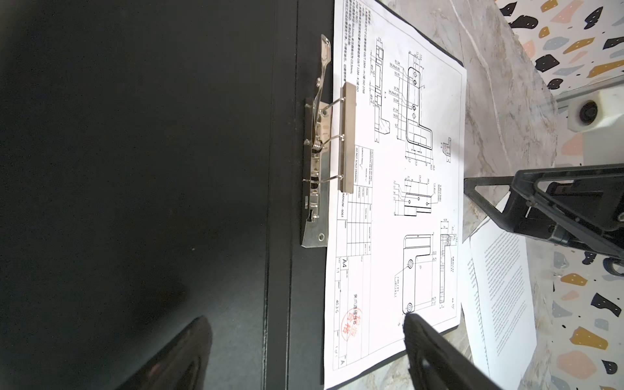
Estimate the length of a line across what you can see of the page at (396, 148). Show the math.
Physical span ≈ 29.5 cm
Opposite edges: (390, 355), (400, 20)
Span in pixels = √((400 − 390)² + (355 − 20)²) = 335 px
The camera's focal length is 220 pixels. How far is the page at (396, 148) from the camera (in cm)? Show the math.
Depth = focal length × physical span ÷ span in pixels = 220 × 29.5 ÷ 335 = 19.4 cm
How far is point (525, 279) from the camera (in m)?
0.407
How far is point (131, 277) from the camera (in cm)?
9.7
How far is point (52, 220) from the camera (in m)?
0.085
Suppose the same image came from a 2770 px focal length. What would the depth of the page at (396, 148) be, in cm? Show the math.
Depth = focal length × physical span ÷ span in pixels = 2770 × 29.5 ÷ 335 = 243.9 cm
